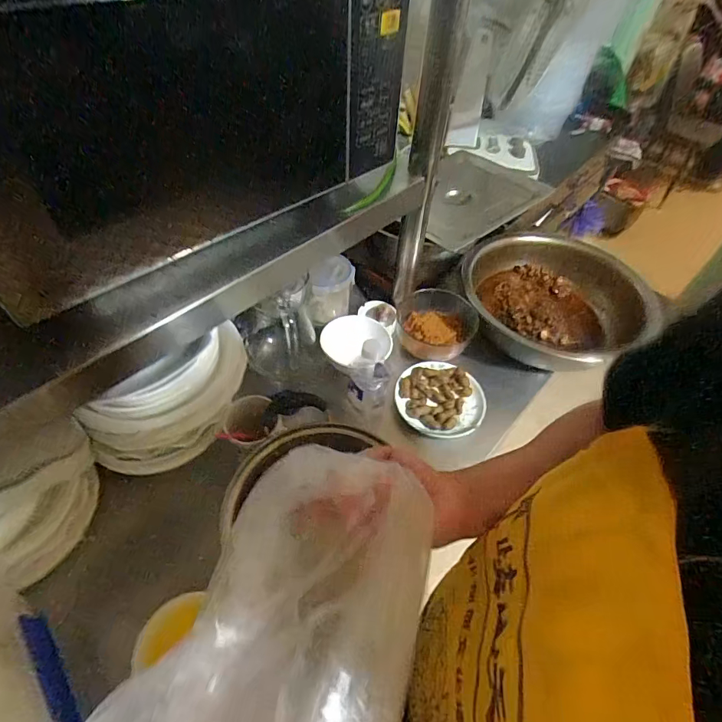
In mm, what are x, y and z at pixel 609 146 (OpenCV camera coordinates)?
(857, -740, 1468)

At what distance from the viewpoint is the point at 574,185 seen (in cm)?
127.9

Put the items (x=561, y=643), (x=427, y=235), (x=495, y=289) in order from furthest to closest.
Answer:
(x=495, y=289) → (x=427, y=235) → (x=561, y=643)

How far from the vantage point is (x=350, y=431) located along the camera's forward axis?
585mm

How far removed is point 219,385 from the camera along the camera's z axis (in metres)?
0.598

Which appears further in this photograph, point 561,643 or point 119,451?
point 119,451

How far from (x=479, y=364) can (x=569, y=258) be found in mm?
351

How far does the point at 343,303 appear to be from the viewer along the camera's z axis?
829 millimetres

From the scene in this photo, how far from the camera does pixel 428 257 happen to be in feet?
2.685

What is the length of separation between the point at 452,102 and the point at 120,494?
1065 millimetres

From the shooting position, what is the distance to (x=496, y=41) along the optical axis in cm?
95.0

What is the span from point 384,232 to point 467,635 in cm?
66.1

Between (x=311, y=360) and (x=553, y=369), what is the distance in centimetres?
44.4

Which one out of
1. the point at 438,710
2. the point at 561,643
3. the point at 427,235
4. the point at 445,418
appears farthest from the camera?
the point at 427,235

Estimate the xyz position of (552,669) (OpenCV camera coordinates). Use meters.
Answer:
(0.096, 0.154, 0.213)

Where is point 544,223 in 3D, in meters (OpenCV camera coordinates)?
(0.527, -0.395, 1.225)

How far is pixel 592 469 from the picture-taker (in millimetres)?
246

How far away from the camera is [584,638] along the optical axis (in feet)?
0.677

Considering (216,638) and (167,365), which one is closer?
(216,638)

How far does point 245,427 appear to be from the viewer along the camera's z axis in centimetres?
62.2

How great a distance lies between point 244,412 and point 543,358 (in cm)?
52.6

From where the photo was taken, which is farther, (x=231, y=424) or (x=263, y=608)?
(x=231, y=424)

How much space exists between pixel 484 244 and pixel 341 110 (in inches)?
20.06
